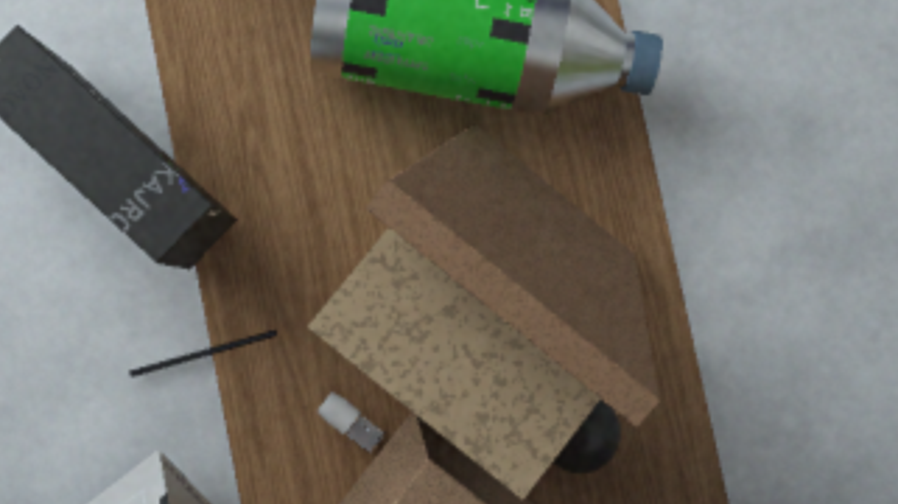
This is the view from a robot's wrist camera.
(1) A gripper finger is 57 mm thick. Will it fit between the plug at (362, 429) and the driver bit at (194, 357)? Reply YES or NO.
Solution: NO.
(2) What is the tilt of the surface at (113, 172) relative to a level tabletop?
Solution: 0 degrees.
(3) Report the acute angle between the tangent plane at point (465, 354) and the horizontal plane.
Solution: 0 degrees.
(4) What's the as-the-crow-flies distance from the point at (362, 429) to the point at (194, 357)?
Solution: 89 mm.
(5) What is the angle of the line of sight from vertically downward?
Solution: 4 degrees.
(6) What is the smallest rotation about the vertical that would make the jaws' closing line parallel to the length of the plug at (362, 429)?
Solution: 38 degrees.
